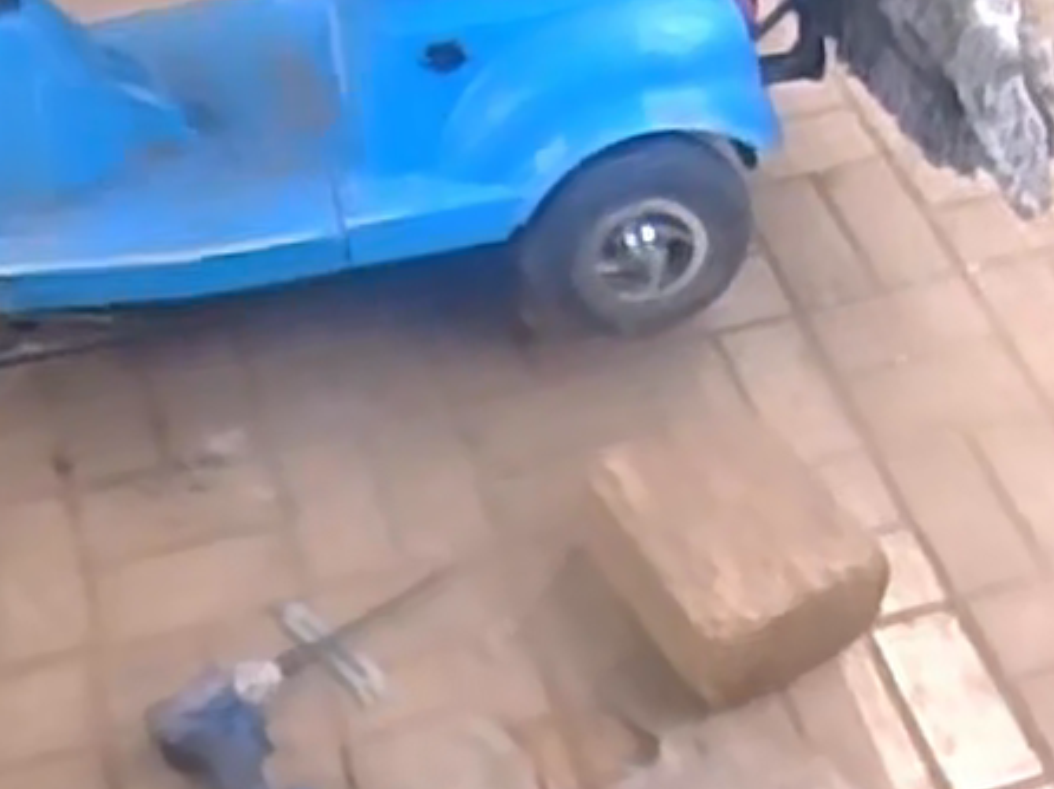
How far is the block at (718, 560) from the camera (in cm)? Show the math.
Endpoints: (637, 438), (814, 667)
Actual size ≈ 25.1 cm
Size in the image = √((814 − 637)² + (667 − 438)²) = 289 px
Focal length ≈ 1790 px
Depth = focal length × actual size / size in the image = 1790 × 25.1 / 289 = 155.5 cm
